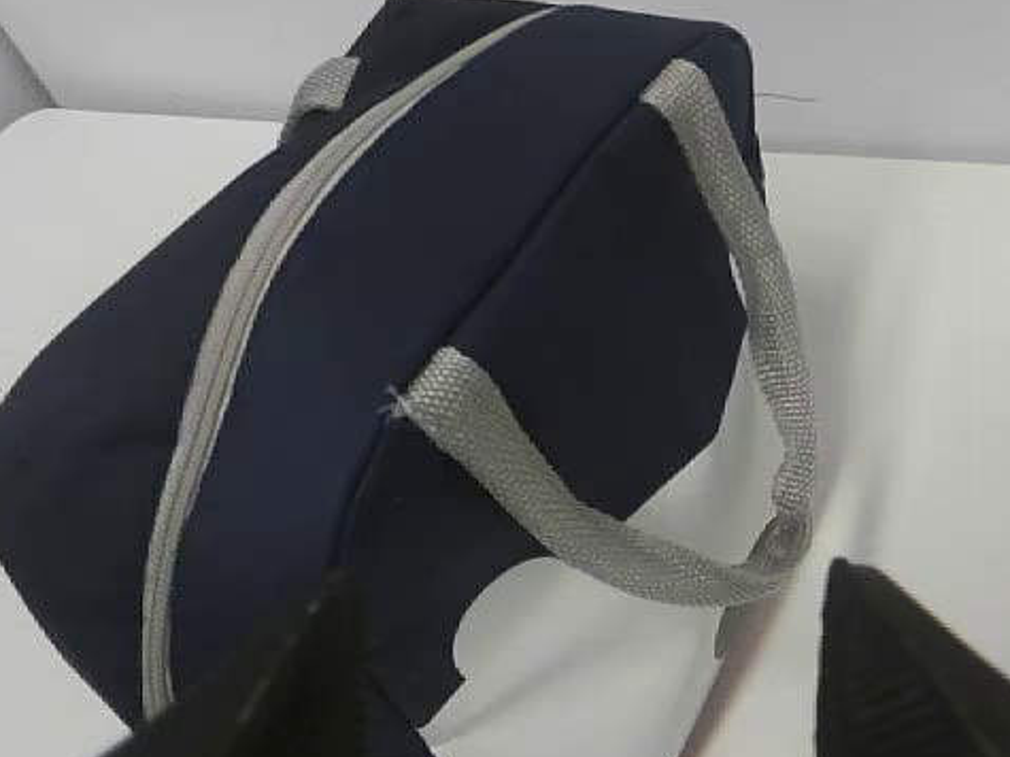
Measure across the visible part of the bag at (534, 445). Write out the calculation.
Actual size ~ 18.3 cm
Endpoints: (191, 220), (766, 597)
Size in the image = sqrt((766 - 191)**2 + (597 - 220)**2) = 688 px
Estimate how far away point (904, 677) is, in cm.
9.3
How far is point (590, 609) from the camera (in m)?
0.319
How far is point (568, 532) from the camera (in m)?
0.241
